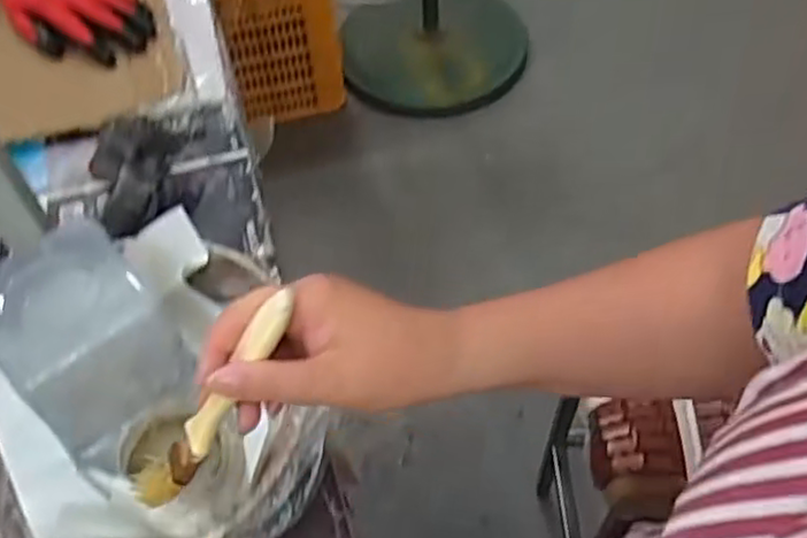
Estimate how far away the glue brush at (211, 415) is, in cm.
38.8
